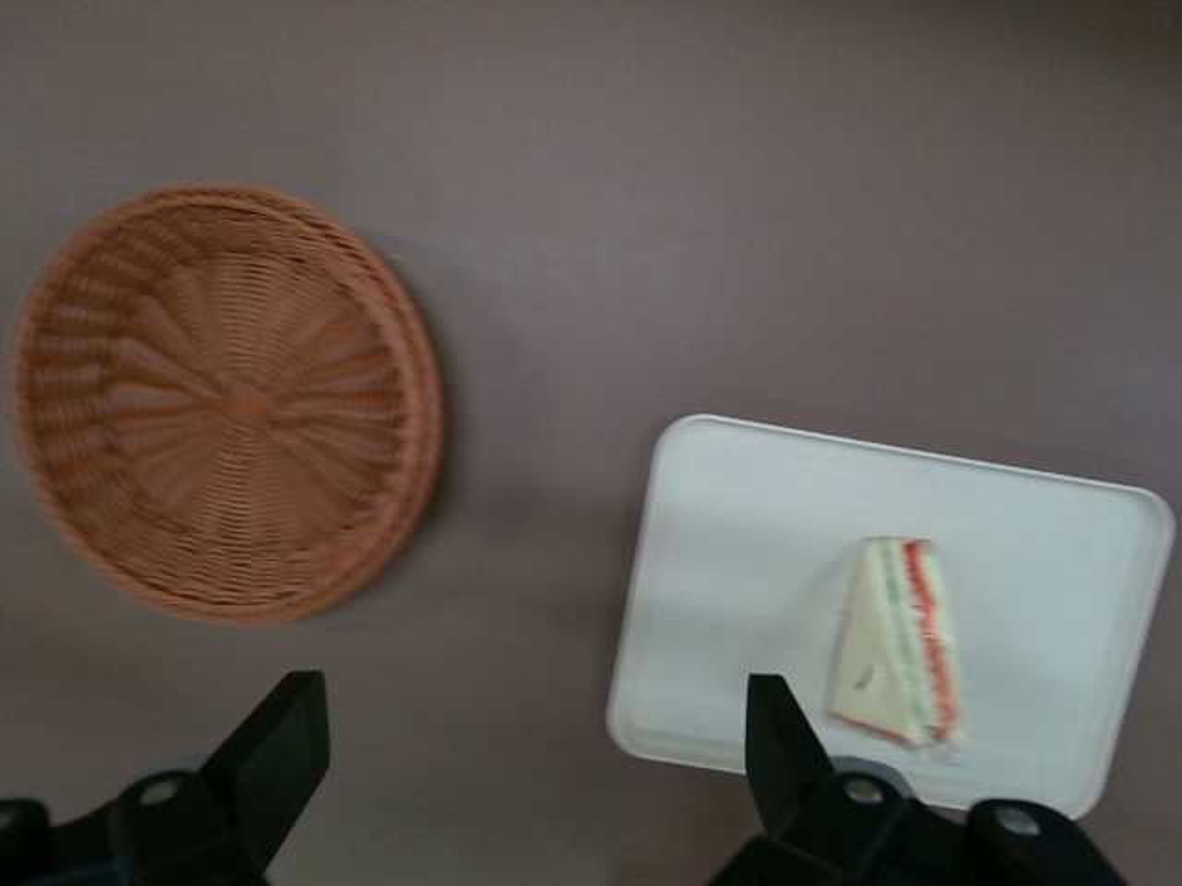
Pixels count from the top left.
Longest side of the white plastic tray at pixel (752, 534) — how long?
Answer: About 38.3 centimetres.
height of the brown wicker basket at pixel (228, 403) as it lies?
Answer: About 5.9 centimetres.
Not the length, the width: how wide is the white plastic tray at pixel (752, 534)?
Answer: About 23.8 centimetres.
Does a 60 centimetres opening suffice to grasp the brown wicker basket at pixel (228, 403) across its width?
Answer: Yes.
